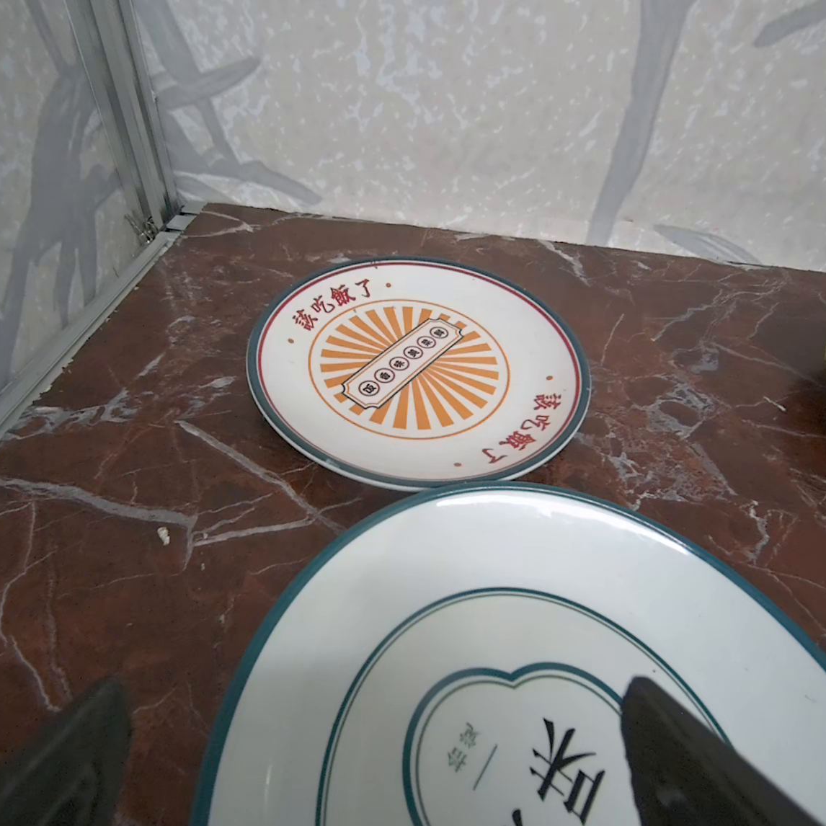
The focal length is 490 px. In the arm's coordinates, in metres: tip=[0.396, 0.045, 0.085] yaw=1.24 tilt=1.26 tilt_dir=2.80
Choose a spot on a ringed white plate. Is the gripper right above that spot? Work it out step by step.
Ringed white plate: pixel (419, 373)
Where the gripper would land: (371, 796)
Offset right in the picture ≈ 0.025 m
Offset up in the picture ≈ 0.179 m
Picture right, in the arm's axes = (cos(yaw), sin(yaw)) = (cos(1.24), sin(1.24)) = (0.325, 0.946)
Picture up, in the arm's axes = (-sin(yaw), cos(yaw)) = (-0.946, 0.325)
Move = offset right * picture right + offset up * picture up = 0.025 * (0.325, 0.946) + 0.179 * (-0.946, 0.325) = (-0.161, 0.082) m
Goal = tip + move = (0.396, 0.045) + (-0.161, 0.082) = (0.235, 0.127) m
Length of the move = sqrt((-0.161)^2 + 0.082^2) = 0.181 m
Lined up (within 0.02 m)? 0.181 >= 0.02, so no
